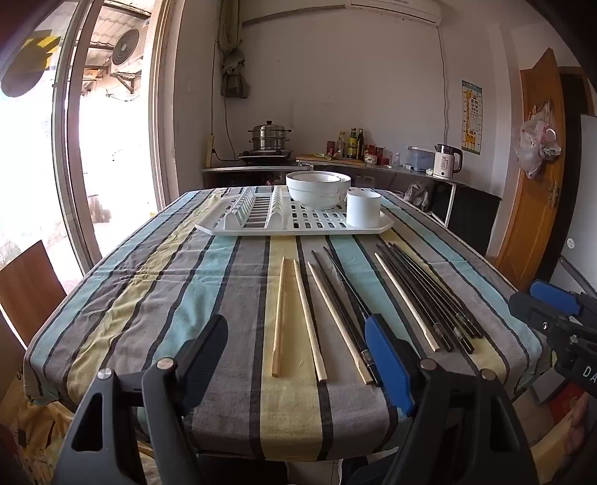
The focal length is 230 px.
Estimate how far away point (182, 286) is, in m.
0.266
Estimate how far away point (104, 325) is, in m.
0.188
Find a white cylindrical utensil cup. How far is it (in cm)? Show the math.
Location: (363, 204)
Endpoints: (346, 207), (380, 210)
Apparent size = sqrt((380 - 346)^2 + (210 - 207)^2) = 34 px
Actual size: about 6.4 cm
Distance = focal length * actual size / apparent size = 230 * 6.4 / 34 = 43.3 cm
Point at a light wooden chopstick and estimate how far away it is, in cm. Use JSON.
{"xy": [361, 368], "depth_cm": 17.1}
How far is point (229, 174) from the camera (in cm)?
153.6
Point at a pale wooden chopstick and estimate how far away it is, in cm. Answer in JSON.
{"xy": [428, 334], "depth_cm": 19.9}
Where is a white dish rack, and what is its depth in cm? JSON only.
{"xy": [249, 213], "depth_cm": 49.6}
